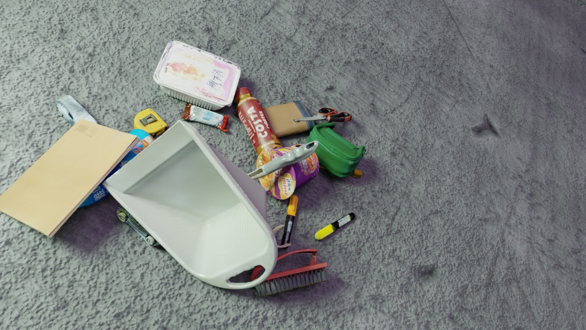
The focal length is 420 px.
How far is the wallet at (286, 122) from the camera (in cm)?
100.4
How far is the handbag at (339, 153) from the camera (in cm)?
97.9
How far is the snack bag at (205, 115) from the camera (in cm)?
92.2
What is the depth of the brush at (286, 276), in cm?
79.0
